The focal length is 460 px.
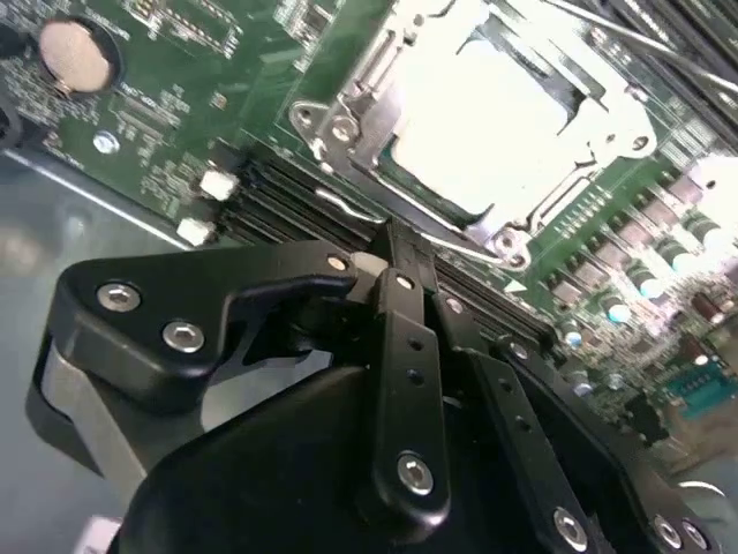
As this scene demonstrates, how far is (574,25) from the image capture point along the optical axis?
5.12 inches

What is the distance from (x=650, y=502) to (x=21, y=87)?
0.21 m

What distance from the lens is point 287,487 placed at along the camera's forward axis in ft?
0.20

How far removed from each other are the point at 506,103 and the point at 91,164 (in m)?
0.14

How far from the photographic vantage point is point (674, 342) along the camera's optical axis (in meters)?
0.20

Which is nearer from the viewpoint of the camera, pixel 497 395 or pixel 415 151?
pixel 497 395

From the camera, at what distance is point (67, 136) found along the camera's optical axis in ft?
0.52

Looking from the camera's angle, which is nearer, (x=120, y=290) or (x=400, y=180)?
(x=120, y=290)

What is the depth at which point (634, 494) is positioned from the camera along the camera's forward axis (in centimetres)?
8.5

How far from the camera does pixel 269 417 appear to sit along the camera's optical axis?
72 mm

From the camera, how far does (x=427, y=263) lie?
0.480 ft

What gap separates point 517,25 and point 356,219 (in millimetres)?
79

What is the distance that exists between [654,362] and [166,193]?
0.715 feet

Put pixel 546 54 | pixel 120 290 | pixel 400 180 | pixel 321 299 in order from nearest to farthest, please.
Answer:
1. pixel 120 290
2. pixel 321 299
3. pixel 546 54
4. pixel 400 180

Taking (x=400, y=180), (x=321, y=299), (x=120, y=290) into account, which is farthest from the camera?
(x=400, y=180)

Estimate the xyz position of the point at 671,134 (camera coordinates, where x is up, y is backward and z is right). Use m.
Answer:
(0.045, -0.147, 0.099)

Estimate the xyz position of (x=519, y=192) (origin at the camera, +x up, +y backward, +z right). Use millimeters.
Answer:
(28, -154, 52)

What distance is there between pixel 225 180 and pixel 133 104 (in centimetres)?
4.2

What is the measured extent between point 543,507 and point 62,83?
0.565 feet

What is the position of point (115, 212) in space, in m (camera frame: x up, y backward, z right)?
(0.022, -0.165, -0.091)

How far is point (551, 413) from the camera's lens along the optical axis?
10.5 cm

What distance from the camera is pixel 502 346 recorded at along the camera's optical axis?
0.12 m

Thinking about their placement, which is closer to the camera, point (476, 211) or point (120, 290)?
point (120, 290)
